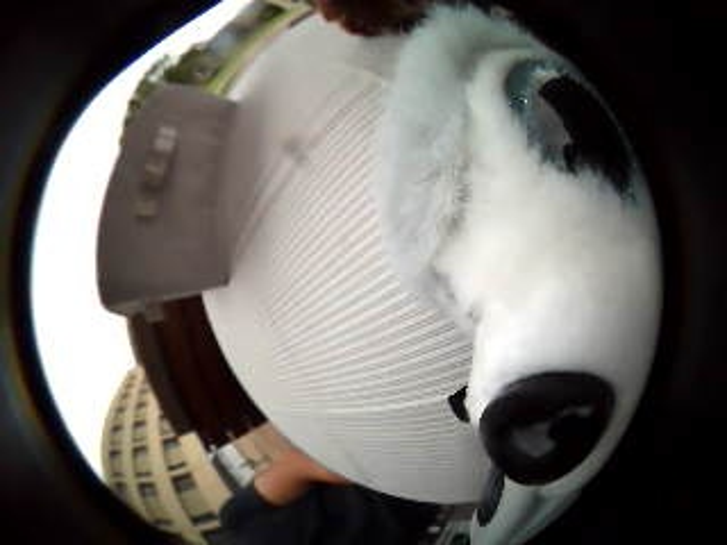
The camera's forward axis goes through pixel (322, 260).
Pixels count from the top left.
Which is nearest the camera out of the spot at 182,246 and the spot at 189,344?

The spot at 182,246

Which is nearest the camera out of the spot at 182,357 and the spot at 210,271?

The spot at 210,271

Does the gap between the lens and the spot at 173,323 exceed 10 inches?

Yes

I want to know how far the spot at 176,346 is from the camera. (Unit: inches)

27.7 inches

Say the depth of the spot at 178,330. (Unit: inches)

29.3 inches

